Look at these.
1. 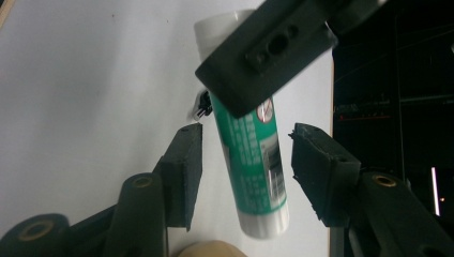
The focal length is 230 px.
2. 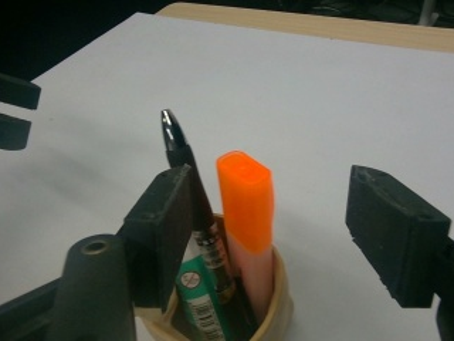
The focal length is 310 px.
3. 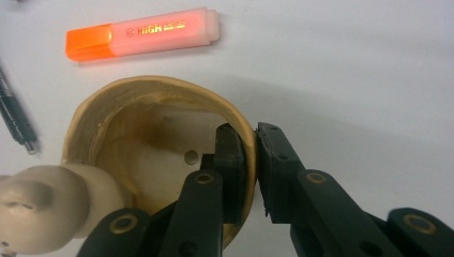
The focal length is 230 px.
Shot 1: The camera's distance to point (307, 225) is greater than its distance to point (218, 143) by 14.7 centimetres.
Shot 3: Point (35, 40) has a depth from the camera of 20.0 centimetres.
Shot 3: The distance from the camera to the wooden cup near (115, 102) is 8.0 centimetres.
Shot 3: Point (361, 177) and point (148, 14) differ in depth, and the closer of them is point (361, 177).
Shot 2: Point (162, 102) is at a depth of 38.4 centimetres.
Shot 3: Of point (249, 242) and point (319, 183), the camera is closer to point (319, 183).
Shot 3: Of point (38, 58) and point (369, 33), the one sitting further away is point (38, 58).
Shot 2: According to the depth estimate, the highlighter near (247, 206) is 9.3 centimetres from the camera.
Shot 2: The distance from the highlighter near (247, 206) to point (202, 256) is 5.7 centimetres.
